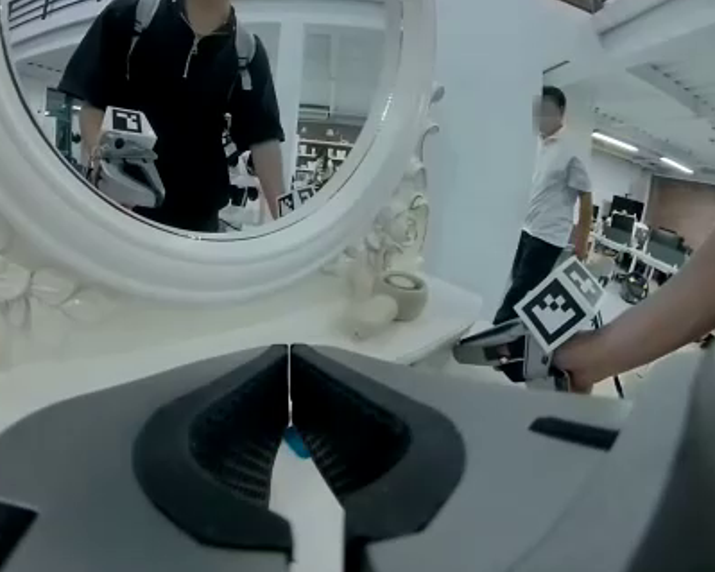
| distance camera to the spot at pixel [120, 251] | 14.3 cm |
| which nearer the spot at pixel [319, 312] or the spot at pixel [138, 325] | the spot at pixel [138, 325] |
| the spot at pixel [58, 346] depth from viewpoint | 14.2 cm |
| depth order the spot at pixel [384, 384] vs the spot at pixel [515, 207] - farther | the spot at pixel [515, 207] |
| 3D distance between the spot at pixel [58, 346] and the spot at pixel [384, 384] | 25.1 cm |
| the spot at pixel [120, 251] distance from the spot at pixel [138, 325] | 8.2 cm |
